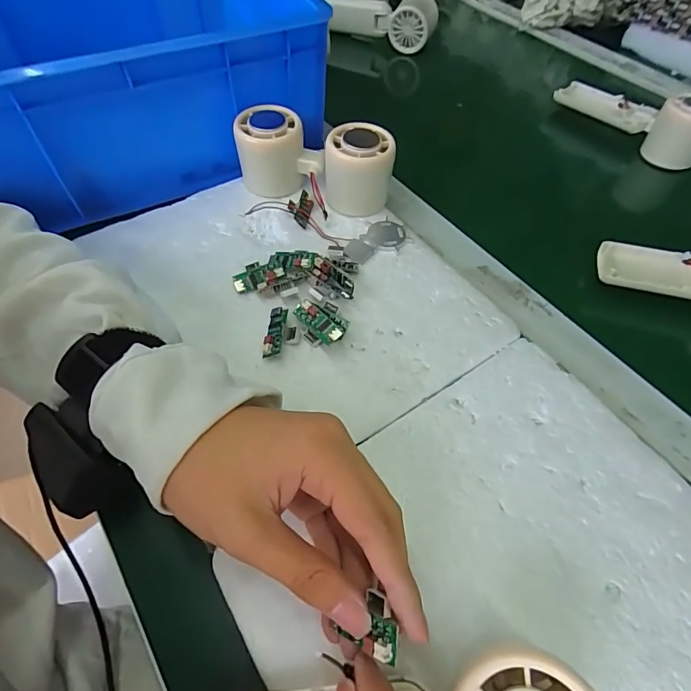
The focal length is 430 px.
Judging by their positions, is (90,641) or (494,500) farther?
(90,641)

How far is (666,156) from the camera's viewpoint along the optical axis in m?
0.445

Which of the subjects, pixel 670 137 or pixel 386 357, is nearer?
pixel 386 357

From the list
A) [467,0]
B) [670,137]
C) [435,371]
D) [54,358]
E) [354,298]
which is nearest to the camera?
[54,358]

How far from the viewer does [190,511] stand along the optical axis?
18.5 centimetres

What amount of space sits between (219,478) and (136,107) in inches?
11.71

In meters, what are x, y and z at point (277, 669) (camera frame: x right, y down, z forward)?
(-0.032, 0.152, 0.202)

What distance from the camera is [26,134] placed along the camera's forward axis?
0.303 meters

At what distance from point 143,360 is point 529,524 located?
0.221m

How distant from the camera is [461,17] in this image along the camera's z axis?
71.4 cm

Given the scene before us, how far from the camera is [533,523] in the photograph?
0.238 meters

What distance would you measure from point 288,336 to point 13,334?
156mm

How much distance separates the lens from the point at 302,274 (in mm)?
323

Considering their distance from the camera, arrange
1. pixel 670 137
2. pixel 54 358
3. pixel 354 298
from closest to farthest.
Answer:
pixel 54 358 < pixel 354 298 < pixel 670 137

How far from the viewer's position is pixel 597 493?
247mm

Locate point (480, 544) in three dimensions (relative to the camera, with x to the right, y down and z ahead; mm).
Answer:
(72, 107, 231)

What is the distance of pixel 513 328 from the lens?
1.034 ft

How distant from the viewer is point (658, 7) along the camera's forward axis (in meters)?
0.558

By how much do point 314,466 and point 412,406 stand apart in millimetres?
112

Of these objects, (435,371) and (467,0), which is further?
(467,0)

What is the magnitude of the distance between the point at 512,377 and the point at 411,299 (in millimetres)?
90

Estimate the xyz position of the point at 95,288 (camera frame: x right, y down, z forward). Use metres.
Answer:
(-0.138, -0.032, 0.238)

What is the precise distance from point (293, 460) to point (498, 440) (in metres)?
0.142
